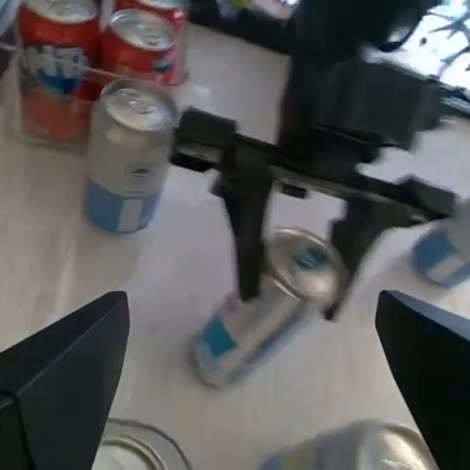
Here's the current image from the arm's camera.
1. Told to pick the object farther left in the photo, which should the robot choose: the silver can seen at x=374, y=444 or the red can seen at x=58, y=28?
the red can
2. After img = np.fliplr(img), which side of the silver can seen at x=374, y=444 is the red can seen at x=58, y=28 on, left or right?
right
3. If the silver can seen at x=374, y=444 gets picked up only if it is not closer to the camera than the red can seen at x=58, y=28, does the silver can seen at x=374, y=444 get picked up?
no
